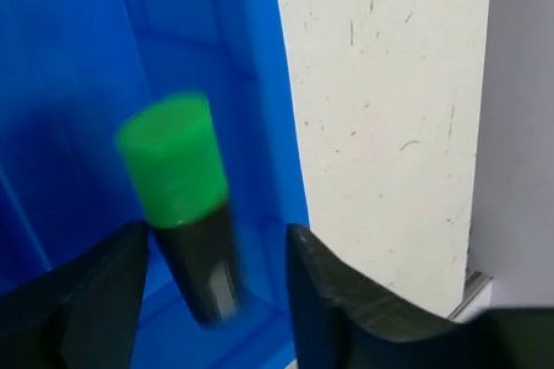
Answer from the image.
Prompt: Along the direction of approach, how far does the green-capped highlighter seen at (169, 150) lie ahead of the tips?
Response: about 0.005m

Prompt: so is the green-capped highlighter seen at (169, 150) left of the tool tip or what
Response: yes

